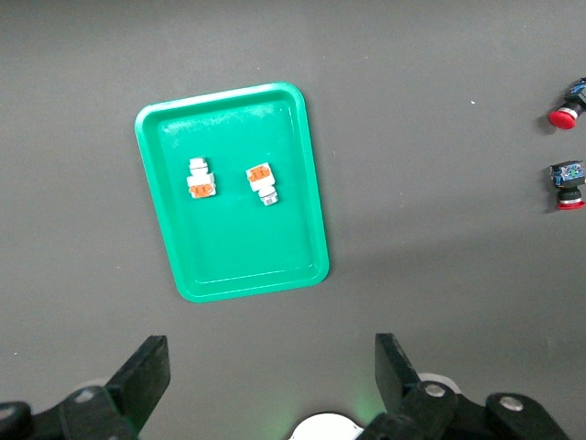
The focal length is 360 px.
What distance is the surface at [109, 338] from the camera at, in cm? 66.2 centimetres
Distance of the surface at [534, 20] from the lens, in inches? 20.9 inches
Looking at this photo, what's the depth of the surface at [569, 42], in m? 0.539 metres
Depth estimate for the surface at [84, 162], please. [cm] 58.3 centimetres
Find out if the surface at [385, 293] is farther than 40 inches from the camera no
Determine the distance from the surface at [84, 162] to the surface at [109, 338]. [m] 0.327 metres
